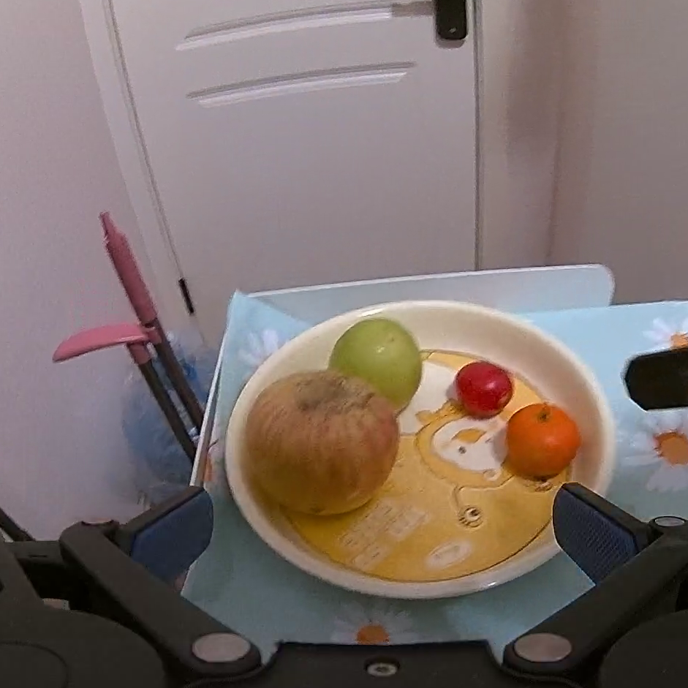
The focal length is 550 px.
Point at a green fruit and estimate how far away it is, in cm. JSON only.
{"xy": [379, 351], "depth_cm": 28.8}
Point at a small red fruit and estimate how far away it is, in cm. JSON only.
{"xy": [484, 387], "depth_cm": 29.8}
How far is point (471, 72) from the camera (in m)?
1.034
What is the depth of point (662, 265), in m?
0.788
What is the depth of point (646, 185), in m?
0.791
